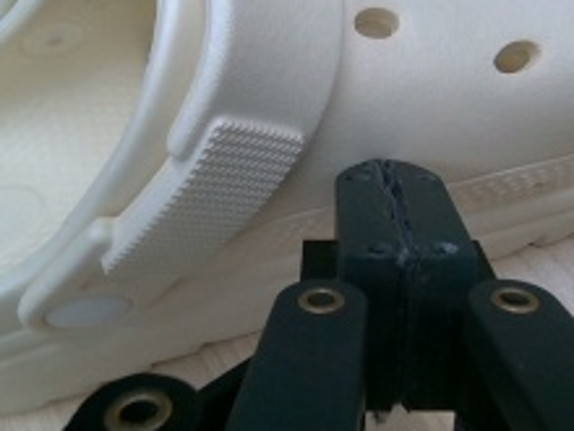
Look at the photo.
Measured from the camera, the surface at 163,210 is 8.9 centimetres away.
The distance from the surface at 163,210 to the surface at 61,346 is 6.3 centimetres.
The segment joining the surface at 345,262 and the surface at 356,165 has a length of 3.0 centimetres.
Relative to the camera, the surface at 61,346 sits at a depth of 13.4 centimetres.
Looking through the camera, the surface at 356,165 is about 10.3 centimetres away.
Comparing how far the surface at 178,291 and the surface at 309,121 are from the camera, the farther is the surface at 178,291.
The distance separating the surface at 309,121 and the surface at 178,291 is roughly 5.8 centimetres.
